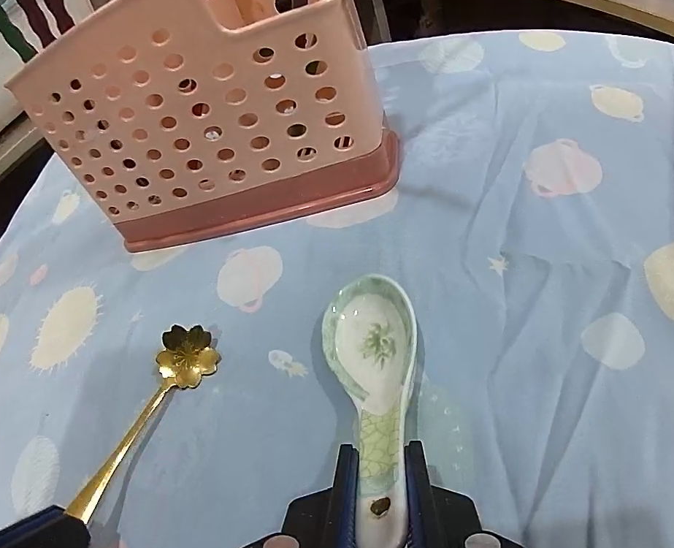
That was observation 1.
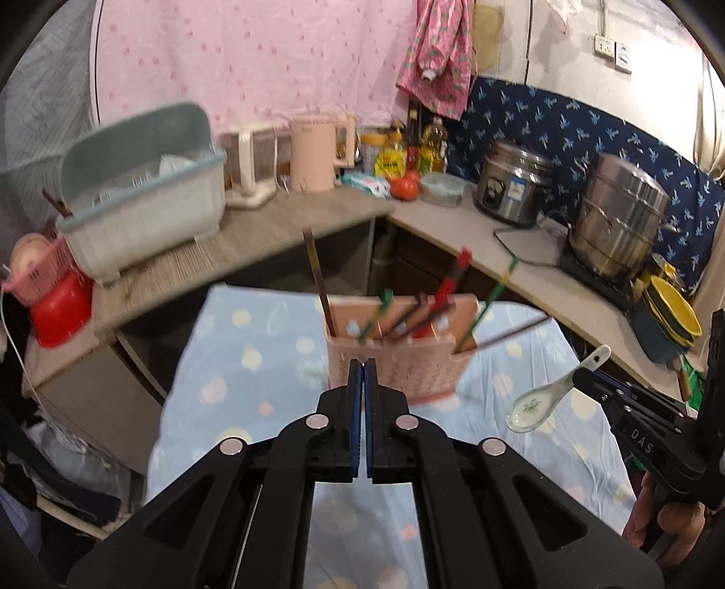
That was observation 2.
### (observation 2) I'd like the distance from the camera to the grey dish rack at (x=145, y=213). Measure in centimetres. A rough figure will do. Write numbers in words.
forty centimetres

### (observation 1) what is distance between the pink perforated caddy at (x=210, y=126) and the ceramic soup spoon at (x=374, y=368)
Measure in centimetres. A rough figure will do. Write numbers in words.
fourteen centimetres

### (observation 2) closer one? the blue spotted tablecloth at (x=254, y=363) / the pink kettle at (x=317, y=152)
the blue spotted tablecloth

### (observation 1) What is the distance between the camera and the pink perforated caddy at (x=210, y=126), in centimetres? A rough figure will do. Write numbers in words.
twenty-one centimetres

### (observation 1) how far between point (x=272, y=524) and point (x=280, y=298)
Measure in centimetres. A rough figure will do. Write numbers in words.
ten centimetres

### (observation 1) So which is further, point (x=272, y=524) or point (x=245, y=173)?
point (x=245, y=173)

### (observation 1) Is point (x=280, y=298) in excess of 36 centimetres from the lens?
no

